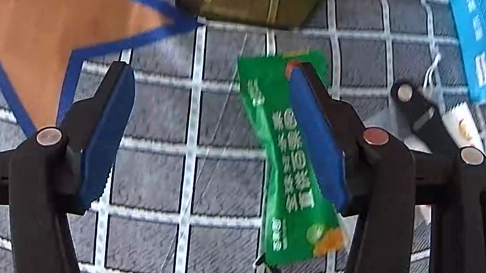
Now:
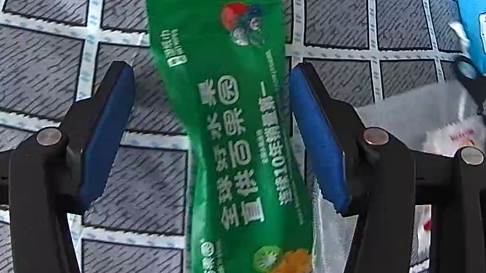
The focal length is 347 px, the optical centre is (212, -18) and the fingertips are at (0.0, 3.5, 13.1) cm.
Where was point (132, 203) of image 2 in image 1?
[227, 196]
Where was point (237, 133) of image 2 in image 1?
[297, 147]
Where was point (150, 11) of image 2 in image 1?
[239, 69]
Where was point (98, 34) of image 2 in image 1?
[200, 84]
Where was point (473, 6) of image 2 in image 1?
[471, 50]
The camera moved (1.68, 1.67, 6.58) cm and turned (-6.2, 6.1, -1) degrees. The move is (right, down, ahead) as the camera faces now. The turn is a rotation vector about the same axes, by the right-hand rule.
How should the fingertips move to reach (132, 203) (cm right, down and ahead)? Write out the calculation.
Same point in image 1: (227, 196)
Lens distortion: too large to triangulate
Depth by eye ≈ 10.2 cm
Right of the camera ≈ -2.8 cm
Down from the camera ≈ 7.8 cm
From the fingertips = (right, down, depth) − fingertips = (-2.8, 7.8, 10.2) − (0.0, 3.5, 13.1) = (-2.8, 4.3, -2.9) cm
Is that point where the fingertips would close? no
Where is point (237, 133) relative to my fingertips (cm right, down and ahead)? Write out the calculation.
Same point in image 1: (297, 147)
Lens distortion: too large to triangulate
Depth by eye ≈ 11.6 cm
Right of the camera ≈ 0.9 cm
Down from the camera ≈ 5.4 cm
From the fingertips = (right, down, depth) − fingertips = (0.9, 5.4, 11.6) − (0.0, 3.5, 13.1) = (0.9, 1.9, -1.5) cm
Is that point where the fingertips would close? maybe
